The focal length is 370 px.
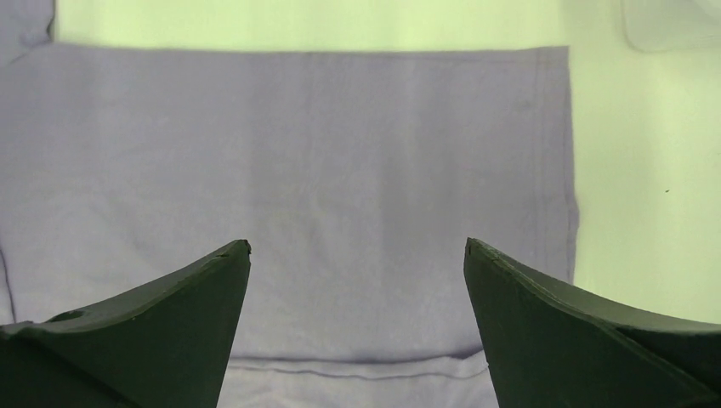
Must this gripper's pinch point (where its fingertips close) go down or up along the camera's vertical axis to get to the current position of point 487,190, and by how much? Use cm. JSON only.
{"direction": "up", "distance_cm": 2.8}

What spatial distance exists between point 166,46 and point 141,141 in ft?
0.265

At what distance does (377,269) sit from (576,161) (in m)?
0.161

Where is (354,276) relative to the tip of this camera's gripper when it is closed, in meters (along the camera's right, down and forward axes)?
(-0.002, 0.036, 0.124)

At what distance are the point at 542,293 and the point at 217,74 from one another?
287 mm

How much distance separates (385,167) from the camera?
0.899ft

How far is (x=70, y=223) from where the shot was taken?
0.300m

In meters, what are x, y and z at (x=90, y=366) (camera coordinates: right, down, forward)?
(-0.045, 0.027, 0.062)

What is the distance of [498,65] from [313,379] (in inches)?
10.58

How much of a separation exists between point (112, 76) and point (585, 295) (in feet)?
1.183

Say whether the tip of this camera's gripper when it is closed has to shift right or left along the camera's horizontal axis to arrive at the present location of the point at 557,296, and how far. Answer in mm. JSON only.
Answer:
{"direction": "right", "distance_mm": 48}

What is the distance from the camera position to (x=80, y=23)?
30.8cm

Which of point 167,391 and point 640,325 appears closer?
point 640,325

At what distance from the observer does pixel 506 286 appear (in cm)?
10.7

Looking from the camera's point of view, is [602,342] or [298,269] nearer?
[602,342]

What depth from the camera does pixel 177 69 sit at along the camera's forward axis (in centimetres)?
29.6

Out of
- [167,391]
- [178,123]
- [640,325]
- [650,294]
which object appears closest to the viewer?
[640,325]

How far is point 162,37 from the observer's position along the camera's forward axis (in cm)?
29.9

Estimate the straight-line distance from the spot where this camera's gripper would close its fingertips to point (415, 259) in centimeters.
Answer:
12.9

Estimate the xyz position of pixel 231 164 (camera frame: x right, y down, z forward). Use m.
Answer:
(-0.100, -0.032, 0.287)

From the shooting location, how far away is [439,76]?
0.272 metres

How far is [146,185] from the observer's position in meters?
0.295

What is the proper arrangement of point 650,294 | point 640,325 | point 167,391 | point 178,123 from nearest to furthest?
1. point 640,325
2. point 167,391
3. point 650,294
4. point 178,123

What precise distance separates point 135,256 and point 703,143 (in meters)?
0.426

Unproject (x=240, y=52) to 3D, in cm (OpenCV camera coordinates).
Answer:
(-9.4, -12.2, 29.1)

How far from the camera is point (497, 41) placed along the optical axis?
10.57 inches
